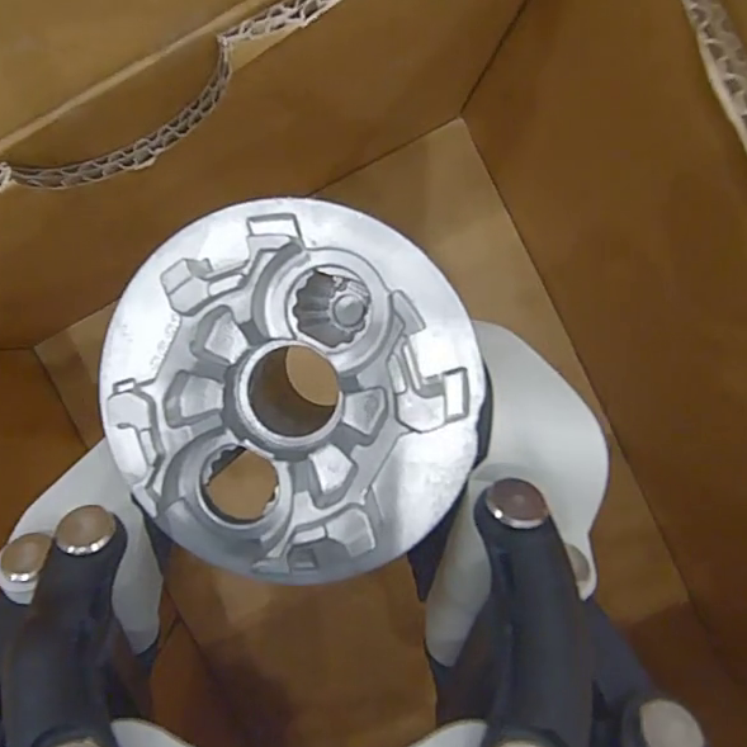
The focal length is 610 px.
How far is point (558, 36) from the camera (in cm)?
16.4
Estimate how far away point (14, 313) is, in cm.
21.0
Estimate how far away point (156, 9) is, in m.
0.109
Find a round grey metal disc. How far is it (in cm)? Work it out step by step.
Pixel: (247, 284)
Endpoints: (104, 342), (477, 436)
Apparent span = sqrt((477 - 104)^2 + (436 - 342)^2) = 385 px
Physical span ≈ 5.7 cm
Depth = focal length * physical span / apparent span = 610 * 5.7 / 385 = 9.0 cm
